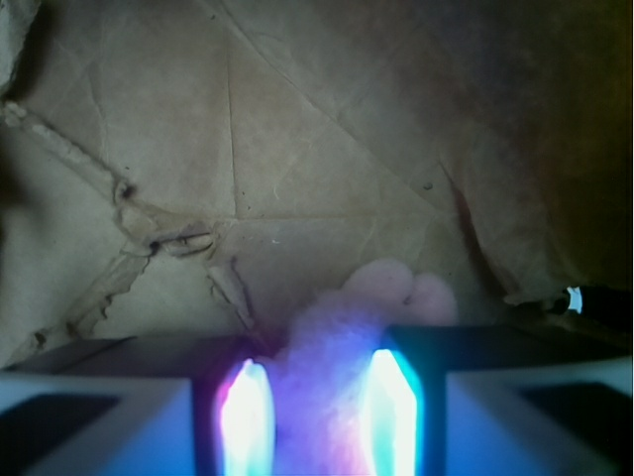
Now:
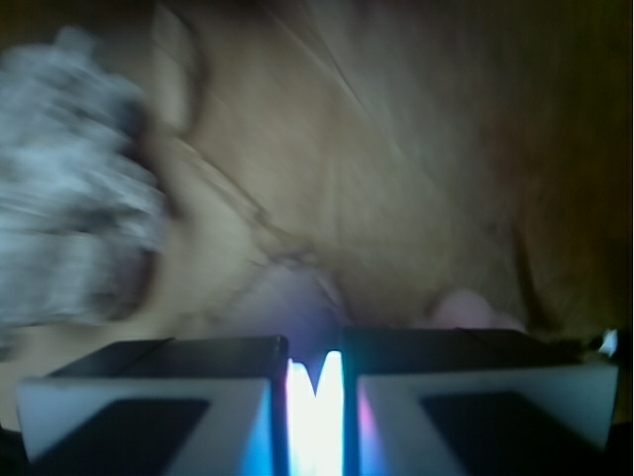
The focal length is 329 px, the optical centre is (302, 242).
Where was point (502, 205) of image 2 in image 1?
[435, 159]
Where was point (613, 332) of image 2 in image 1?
[576, 290]
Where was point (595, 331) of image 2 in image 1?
[557, 291]
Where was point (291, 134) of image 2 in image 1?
[165, 87]
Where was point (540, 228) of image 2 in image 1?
[480, 179]
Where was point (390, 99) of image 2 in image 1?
[289, 41]
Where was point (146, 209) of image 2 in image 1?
out of view
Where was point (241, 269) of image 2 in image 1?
[110, 263]
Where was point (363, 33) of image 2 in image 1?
out of view
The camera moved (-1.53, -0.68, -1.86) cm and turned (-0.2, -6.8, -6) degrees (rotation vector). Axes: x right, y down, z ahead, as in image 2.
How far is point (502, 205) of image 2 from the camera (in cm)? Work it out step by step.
In image 1: (435, 159)
Lens distortion: too large to triangulate
Depth by eye ≈ 10.1 cm
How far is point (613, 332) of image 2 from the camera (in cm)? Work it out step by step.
In image 1: (576, 290)
Lens distortion: too large to triangulate
Depth by eye ≈ 8.1 cm
